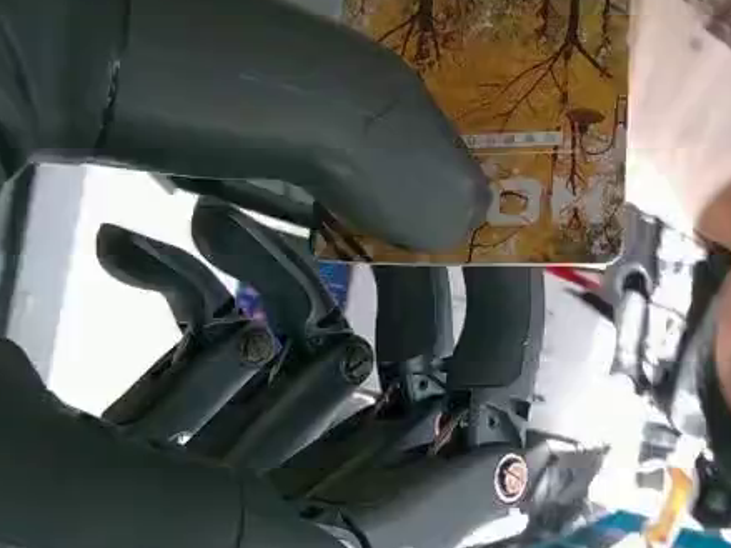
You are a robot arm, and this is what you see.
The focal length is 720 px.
Do you think the spot at pixel x=100, y=189 or the spot at pixel x=560, y=537 is closer to the camera? -> spot at pixel x=100, y=189
I'd like the distance from the camera to the spot at pixel x=15, y=262. Use cm. A rough figure will do. -> 351
How far is the spot at pixel x=666, y=285 from where the picture was taken? Use cm. A rough figure will do. -> 187
What distance is the spot at pixel x=680, y=497 from the camera at? Use cm. A rough figure will do. -> 167
Where along the depth axis is the spot at pixel x=0, y=278, counting from the camera? Use cm. A rough figure will do. -> 353
